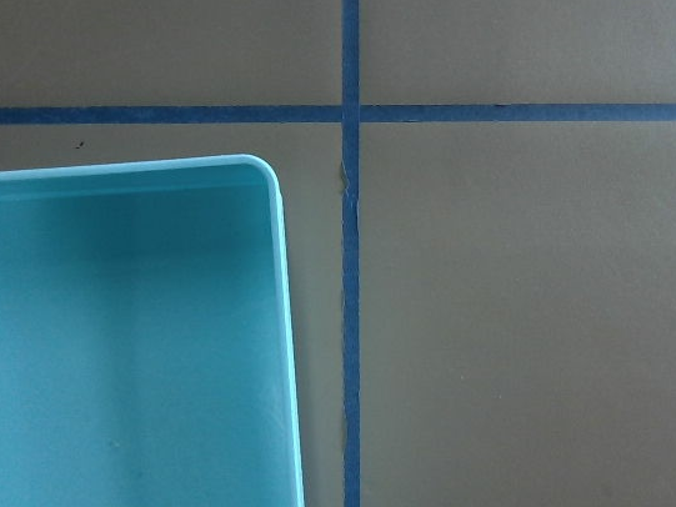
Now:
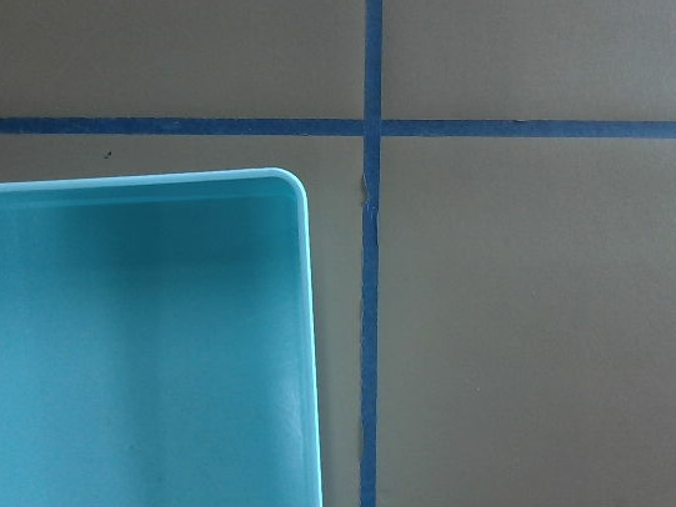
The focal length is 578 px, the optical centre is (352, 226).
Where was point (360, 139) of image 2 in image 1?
[338, 125]
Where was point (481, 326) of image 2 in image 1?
[464, 314]
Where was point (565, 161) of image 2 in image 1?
[547, 146]
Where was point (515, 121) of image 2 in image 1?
[496, 105]
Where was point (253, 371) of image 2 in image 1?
[233, 364]
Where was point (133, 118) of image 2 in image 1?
[104, 107]
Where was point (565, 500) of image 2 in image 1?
[551, 487]
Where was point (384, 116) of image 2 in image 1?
[362, 102]
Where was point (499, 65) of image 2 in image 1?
[479, 48]
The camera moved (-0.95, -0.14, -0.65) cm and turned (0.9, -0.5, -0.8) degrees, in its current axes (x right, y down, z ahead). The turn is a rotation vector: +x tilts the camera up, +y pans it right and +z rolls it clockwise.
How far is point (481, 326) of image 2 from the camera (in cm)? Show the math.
Match in image 1: (464, 314)
Lens distortion: small
With the camera's turn undone = (464, 314) rotated by (-0.9, 0.5, 0.8) degrees = (468, 325)
Shift in x = 468 - 481 = -13 px
Pixels from centre = 468 - 352 = 116 px
Depth = (focal length × move right - pixels from centre × move ahead) / shift = (578 × (-0.95) - 116 × (-0.65)) / (-13) = (-549.1 - (-75.4)) / (-13) = -473.7 / (-13) = 36.4 cm
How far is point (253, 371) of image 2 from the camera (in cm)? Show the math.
Match in image 1: (233, 364)
Lens distortion: small
With the camera's turn undone = (233, 364) rotated by (-0.9, 0.5, 0.8) degrees = (236, 372)
Shift in x = 236 - 253 = -17 px
Pixels from centre = 236 - 352 = -116 px
Depth = (focal length × move right - pixels from centre × move ahead) / shift = (578 × (-0.95) - (-116) × (-0.65)) / (-17) = (-549.1 - 75.4) / (-17) = -624.5 / (-17) = 36.7 cm
